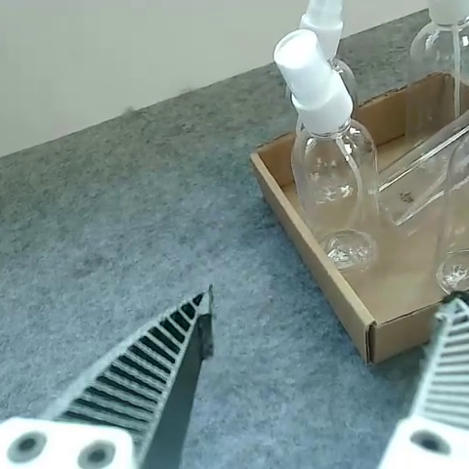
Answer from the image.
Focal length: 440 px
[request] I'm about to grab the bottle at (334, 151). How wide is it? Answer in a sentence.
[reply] Width-wise, the bottle at (334, 151) comes in at 4.0 centimeters.
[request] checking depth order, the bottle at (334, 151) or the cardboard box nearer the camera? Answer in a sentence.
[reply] Checking the bottle at (334, 151) against the cardboard box, the one with less depth is the bottle.
